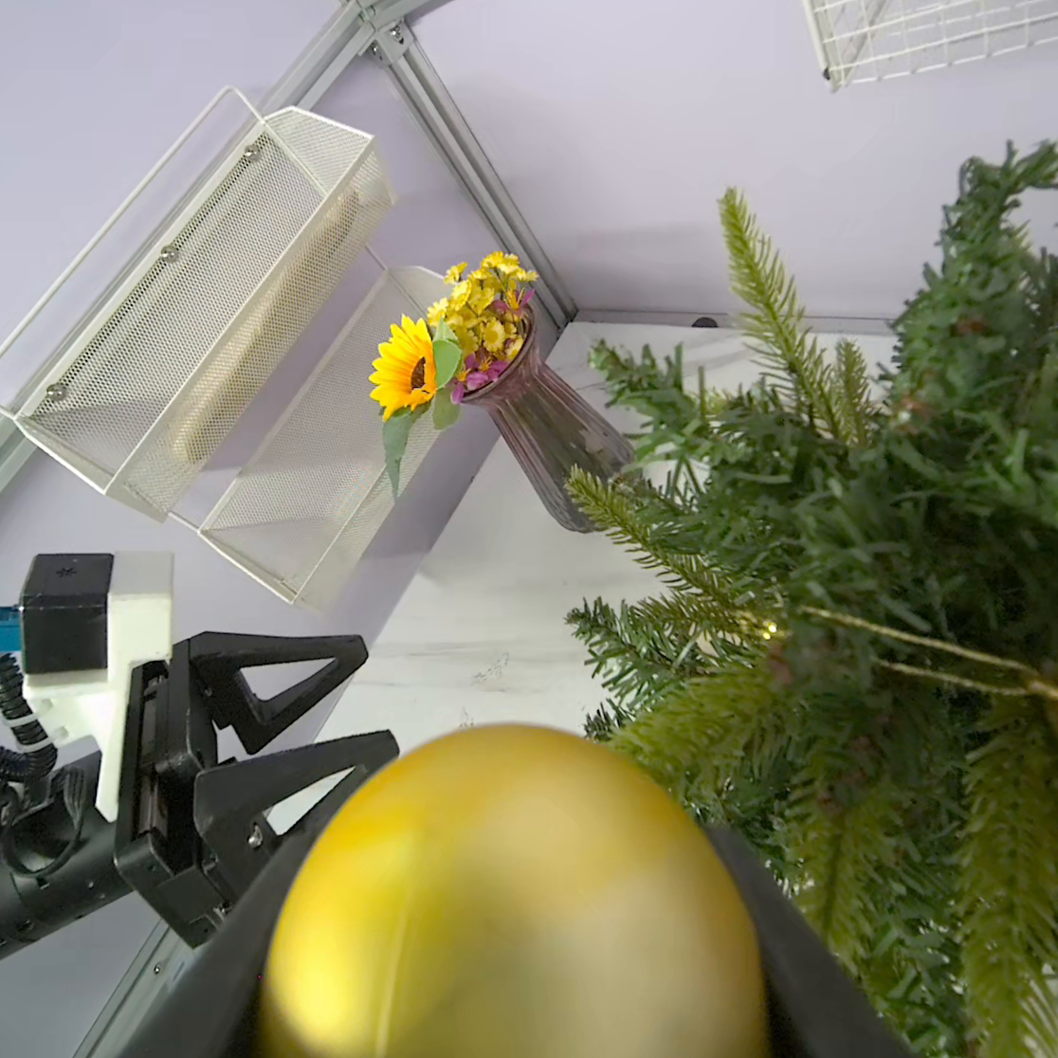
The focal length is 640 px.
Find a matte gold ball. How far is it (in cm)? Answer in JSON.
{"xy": [519, 937], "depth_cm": 6.4}
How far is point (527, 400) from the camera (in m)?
0.544
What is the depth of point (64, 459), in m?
0.460
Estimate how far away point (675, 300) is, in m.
0.761
